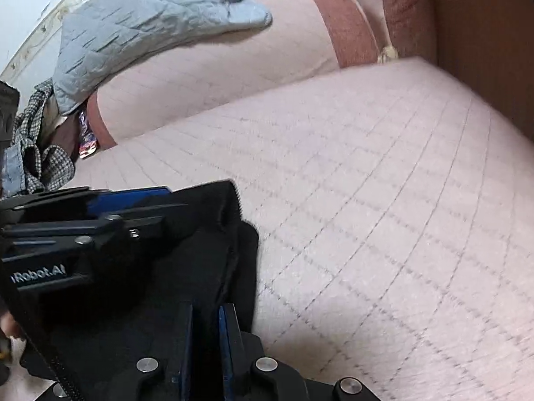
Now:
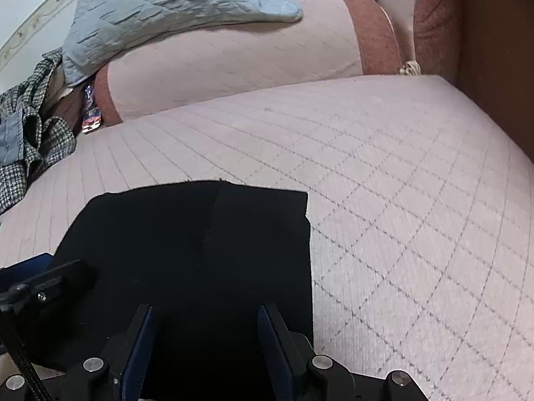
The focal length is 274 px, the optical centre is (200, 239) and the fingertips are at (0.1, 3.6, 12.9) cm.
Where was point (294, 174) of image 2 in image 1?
[258, 182]
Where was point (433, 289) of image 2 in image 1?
[389, 284]
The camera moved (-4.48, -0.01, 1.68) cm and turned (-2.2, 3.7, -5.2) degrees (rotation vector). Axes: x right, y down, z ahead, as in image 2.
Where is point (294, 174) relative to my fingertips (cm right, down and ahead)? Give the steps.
Match in image 1: (258, 182)
Lens distortion: too large to triangulate
Depth: about 25.0 cm
Right of the camera: about 9.1 cm
Down from the camera: about -6.4 cm
Offset = (right, down, depth) - fingertips = (9.1, -6.4, 25.0) - (0.1, 3.6, 12.9) = (9.0, -10.0, 12.1) cm
Between the fingers? no
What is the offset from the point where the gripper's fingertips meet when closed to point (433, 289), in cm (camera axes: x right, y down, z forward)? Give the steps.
Match in image 1: (389, 284)
Lens distortion: too large to triangulate
Depth: about 12.0 cm
Right of the camera: about 14.2 cm
Down from the camera: about 3.0 cm
Offset = (right, down, depth) - fingertips = (14.2, 3.0, 12.0) - (0.1, 3.6, 12.9) = (14.1, -0.6, -0.9) cm
Between the fingers? no
